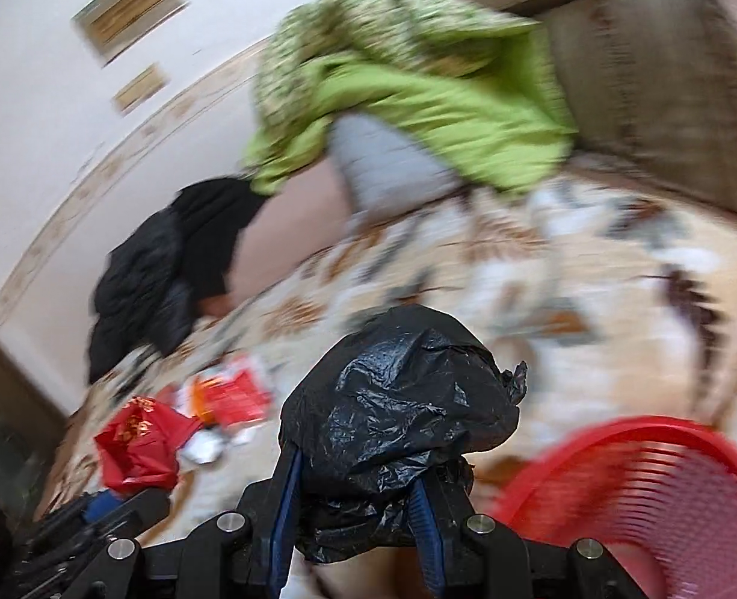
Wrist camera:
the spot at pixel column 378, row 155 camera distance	71.5 cm.
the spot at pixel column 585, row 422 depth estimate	23.1 cm.
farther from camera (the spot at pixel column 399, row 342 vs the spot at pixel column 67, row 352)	The spot at pixel column 67, row 352.
